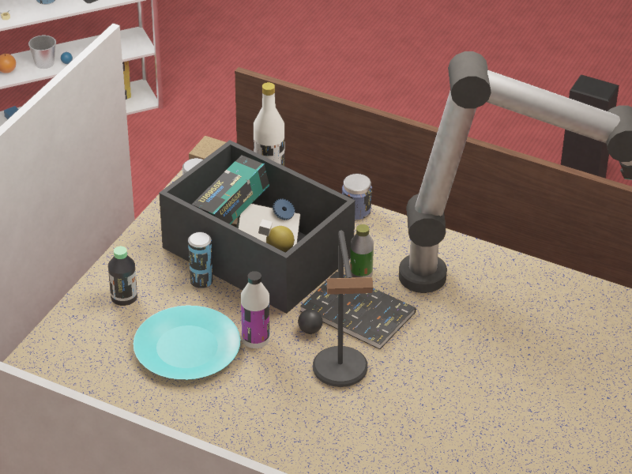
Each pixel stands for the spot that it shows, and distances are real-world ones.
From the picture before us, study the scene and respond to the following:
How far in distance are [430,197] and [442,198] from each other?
0.083 ft

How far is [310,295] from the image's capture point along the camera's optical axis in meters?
4.05

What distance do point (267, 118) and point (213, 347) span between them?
62.4 centimetres

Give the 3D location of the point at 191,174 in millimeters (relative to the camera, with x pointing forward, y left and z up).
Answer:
(4148, 296, 149)

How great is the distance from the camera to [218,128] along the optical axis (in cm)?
586.8

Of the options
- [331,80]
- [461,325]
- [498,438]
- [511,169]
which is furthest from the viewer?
[331,80]

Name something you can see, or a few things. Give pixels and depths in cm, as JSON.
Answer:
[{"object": "block", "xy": [265, 227], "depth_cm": 404.0}, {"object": "box", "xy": [234, 189], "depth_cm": 409.4}]

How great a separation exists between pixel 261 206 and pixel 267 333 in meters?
0.38

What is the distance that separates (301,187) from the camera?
4.15 meters

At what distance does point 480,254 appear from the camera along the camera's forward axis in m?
4.19

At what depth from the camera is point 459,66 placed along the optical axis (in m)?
3.73

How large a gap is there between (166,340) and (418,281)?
60.2cm

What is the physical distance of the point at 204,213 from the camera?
13.231 ft

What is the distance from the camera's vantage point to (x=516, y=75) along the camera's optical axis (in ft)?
20.07

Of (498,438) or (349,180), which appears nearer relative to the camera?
(498,438)

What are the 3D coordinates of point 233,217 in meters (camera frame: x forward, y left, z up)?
(4.114, 0.194, 0.046)

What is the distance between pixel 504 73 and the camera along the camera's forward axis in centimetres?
612.4

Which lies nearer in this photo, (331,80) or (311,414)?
(311,414)
